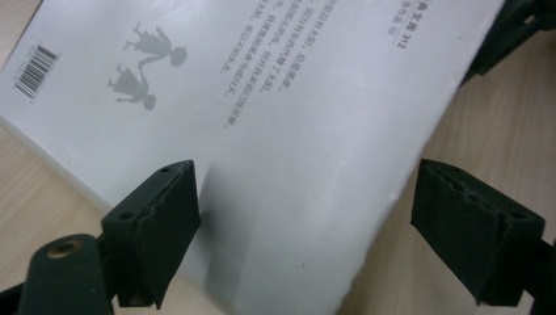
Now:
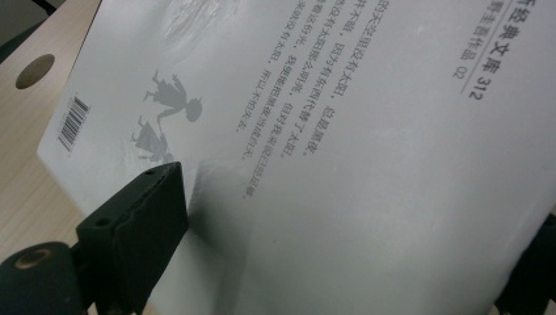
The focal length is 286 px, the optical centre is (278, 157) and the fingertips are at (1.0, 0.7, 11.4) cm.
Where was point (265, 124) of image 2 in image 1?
[247, 67]
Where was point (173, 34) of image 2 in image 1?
out of view
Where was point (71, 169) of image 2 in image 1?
[34, 115]
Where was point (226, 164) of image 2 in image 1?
[210, 100]
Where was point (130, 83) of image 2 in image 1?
[106, 34]
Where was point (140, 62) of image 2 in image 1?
[119, 16]
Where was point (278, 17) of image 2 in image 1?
out of view
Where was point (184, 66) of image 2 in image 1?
[167, 19]
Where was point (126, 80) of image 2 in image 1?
[102, 32]
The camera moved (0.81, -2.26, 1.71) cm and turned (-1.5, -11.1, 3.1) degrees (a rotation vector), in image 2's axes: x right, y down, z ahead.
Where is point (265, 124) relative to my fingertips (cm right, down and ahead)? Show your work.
Same point in image 1: (247, 67)
Lens distortion: small
Corrected for the turn = (247, 67) rotated by (1.5, 11.1, -3.1) degrees = (297, 59)
Shift in y = 59 - 124 = -65 px
Pixels from centre = 59 - 157 = -98 px
Depth = (focal length * move down - pixels from centre * move ahead) / shift = (286 * (-2.26) - (-98) * 1.71) / (-65) = (-646.36 - (-167.58)) / (-65) = -478.78 / (-65) = 7.4 cm
Right of the camera = (x - centre x) * depth / focal length = (265 - 278) * 7.4 / 286 = -0.3 cm
Down from the camera = (y - centre y) * depth / focal length = (124 - 157) * 7.4 / 286 = -0.9 cm
From the fingertips = (right, down, depth) - fingertips = (-0.3, -0.9, 7.4) - (1.0, 0.7, 11.4) = (-1.3, -1.6, -4.0) cm
Between the fingers? no
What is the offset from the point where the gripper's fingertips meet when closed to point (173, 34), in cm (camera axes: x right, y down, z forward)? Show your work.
Same point in image 1: out of view, so can't triangulate
Depth by eye: about 10.7 cm
Right of the camera = (x - centre x) * depth / focal length = (173 - 278) * 10.7 / 286 = -3.9 cm
Down from the camera = (y - centre y) * depth / focal length = (34 - 157) * 10.7 / 286 = -4.6 cm
From the fingertips = (right, down, depth) - fingertips = (-3.9, -4.6, 10.7) - (1.0, 0.7, 11.4) = (-4.9, -5.3, -0.7) cm
Between the fingers? no
